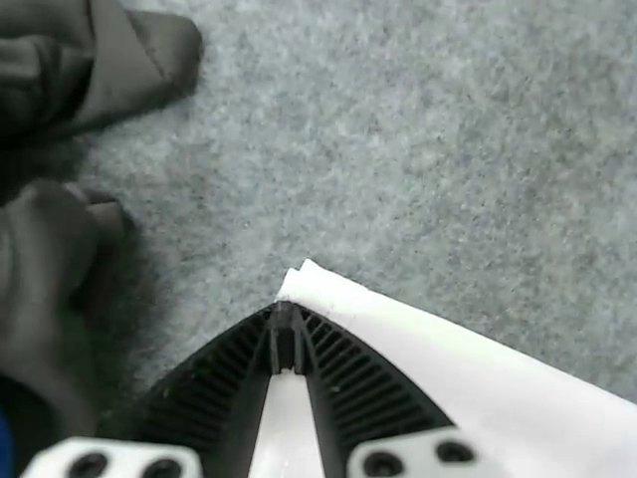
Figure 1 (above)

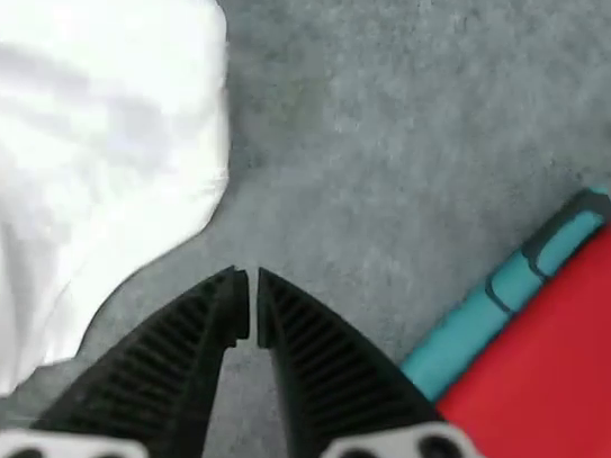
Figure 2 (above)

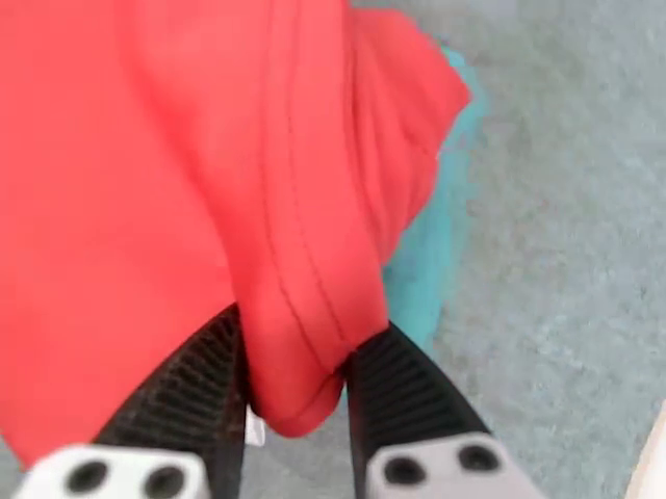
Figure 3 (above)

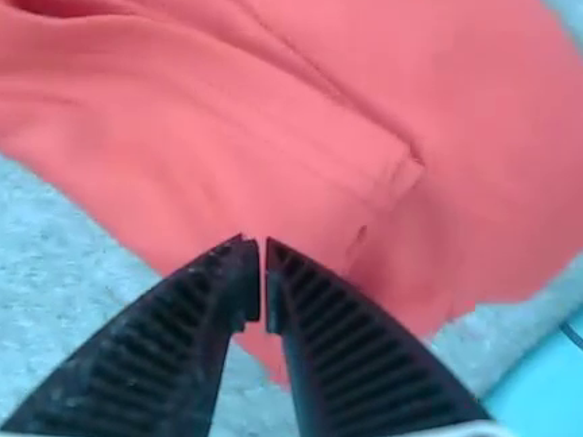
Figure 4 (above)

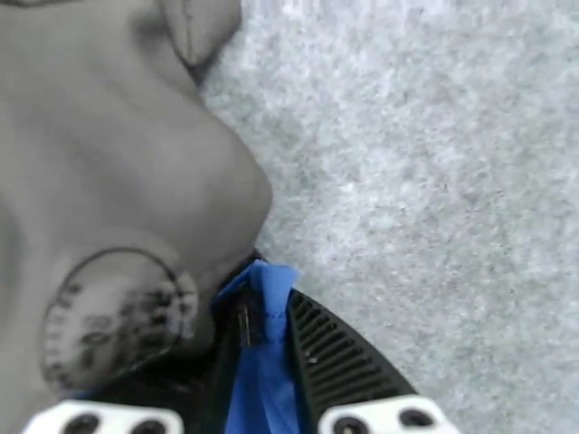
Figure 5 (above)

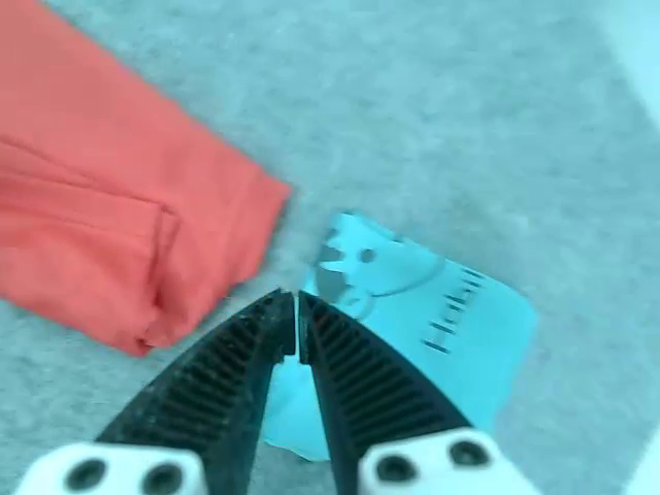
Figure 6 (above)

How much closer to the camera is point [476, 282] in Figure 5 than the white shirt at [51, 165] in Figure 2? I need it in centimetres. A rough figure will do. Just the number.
7
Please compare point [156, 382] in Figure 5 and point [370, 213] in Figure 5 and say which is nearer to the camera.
point [156, 382] in Figure 5
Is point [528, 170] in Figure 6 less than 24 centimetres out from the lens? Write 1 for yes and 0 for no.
0
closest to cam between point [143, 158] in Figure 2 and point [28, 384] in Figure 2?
point [143, 158] in Figure 2
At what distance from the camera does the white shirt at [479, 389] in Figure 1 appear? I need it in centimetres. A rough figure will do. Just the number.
13
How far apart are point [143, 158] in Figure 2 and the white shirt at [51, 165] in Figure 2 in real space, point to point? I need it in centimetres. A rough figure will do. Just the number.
4
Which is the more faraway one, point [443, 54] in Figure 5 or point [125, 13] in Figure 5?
point [443, 54] in Figure 5
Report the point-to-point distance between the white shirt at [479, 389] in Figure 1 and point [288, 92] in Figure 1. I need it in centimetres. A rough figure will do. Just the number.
10
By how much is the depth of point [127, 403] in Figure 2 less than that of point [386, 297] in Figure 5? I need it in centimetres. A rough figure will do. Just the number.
4
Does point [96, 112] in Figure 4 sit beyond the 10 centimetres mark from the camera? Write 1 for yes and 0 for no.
1
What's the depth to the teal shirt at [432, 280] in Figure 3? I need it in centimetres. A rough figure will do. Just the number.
23
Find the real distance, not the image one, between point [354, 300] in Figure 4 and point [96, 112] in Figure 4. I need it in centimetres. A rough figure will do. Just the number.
9
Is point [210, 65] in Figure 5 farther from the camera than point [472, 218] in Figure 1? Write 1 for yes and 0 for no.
0
